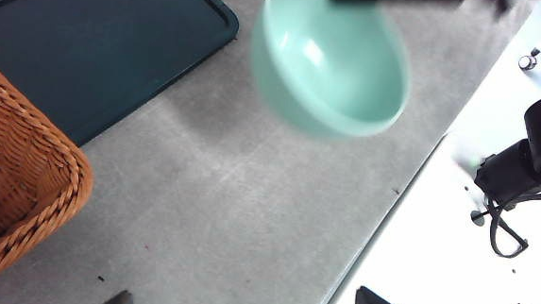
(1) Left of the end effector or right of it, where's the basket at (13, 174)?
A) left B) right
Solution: A) left
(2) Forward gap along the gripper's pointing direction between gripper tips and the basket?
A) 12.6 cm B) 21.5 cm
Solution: B) 21.5 cm
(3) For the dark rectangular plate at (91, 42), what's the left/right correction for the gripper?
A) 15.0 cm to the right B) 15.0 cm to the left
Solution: B) 15.0 cm to the left
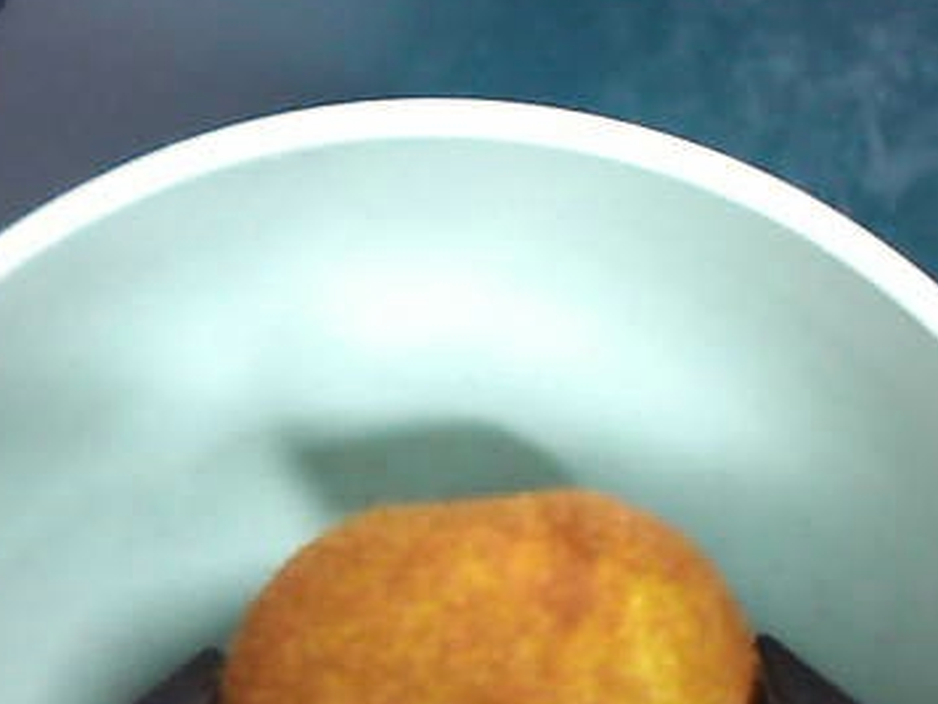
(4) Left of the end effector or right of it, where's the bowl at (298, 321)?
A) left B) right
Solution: A) left
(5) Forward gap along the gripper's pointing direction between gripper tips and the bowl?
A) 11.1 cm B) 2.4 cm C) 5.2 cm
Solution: B) 2.4 cm
